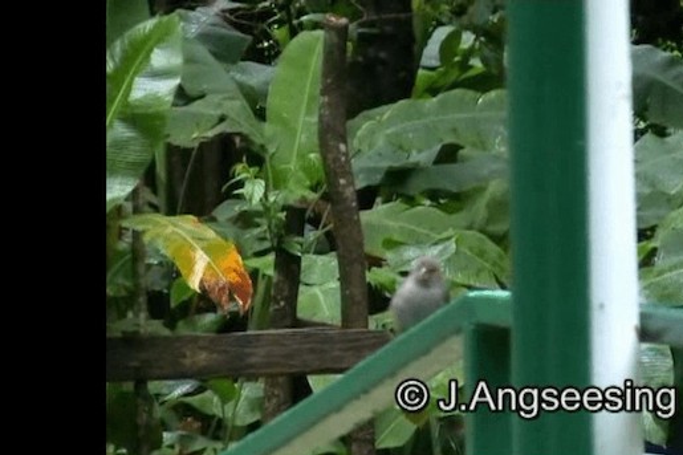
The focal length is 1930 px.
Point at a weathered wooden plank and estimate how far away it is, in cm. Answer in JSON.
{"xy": [239, 354], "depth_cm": 301.6}
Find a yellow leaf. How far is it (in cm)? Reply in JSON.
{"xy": [199, 256], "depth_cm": 317.4}
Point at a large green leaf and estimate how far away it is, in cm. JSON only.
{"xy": [138, 100], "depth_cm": 319.3}
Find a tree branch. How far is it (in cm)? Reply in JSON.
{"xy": [342, 177], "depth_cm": 328.8}
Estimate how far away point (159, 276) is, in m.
3.378
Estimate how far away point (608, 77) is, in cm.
192.9
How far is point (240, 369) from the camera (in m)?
3.013
